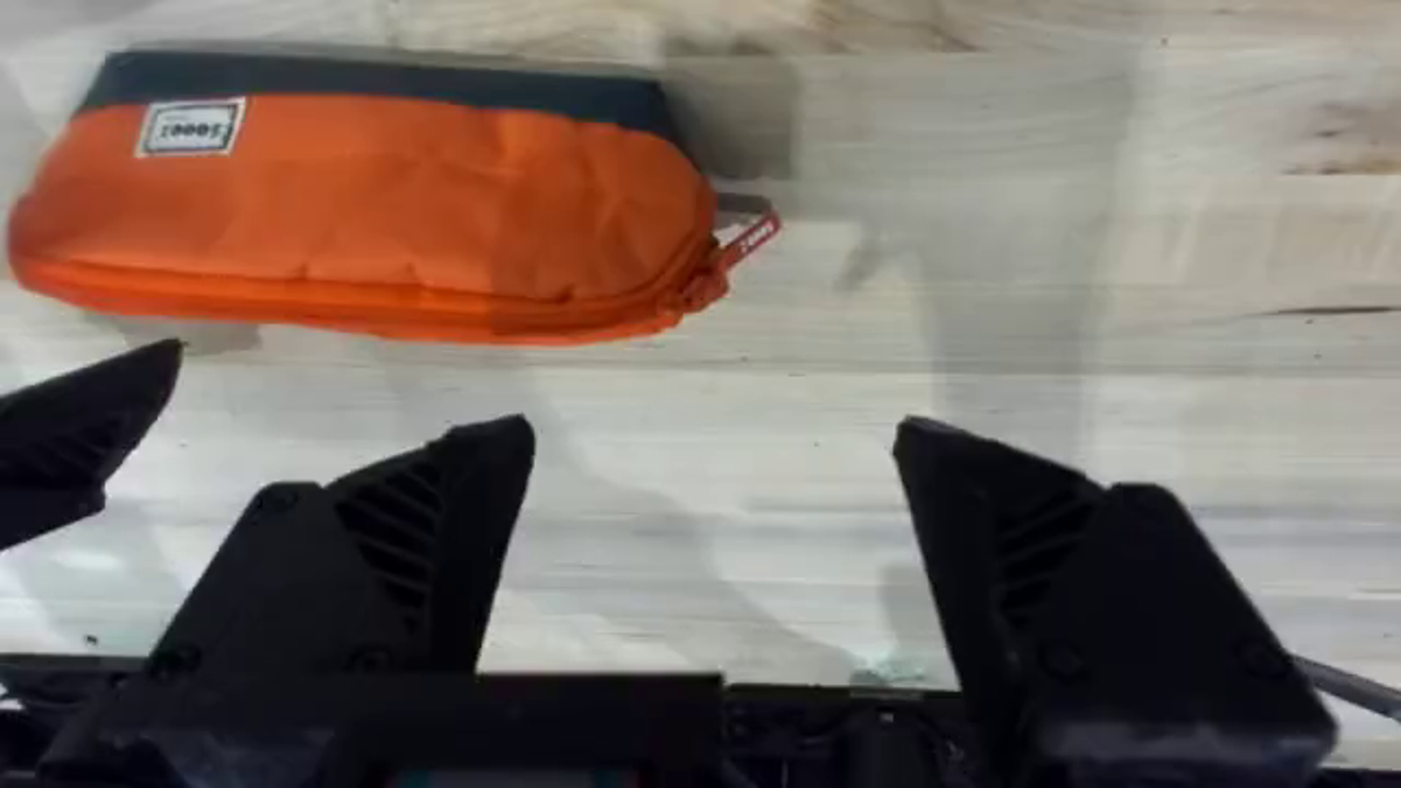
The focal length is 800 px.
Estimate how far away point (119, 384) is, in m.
0.283
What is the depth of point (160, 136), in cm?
26.3
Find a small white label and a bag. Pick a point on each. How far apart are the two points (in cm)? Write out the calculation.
Small white label: at (191, 128), depth ≈ 26.4 cm
Bag: at (377, 198), depth ≈ 24.6 cm
Offset across the image ≈ 7.4 cm
Depth offset = 26.4 - 24.6 = 1.8 cm
Straight-line distance = √(offset across the image² + depth offset²) = √(7.4² + 1.8²) = 7.6 cm
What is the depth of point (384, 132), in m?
0.257
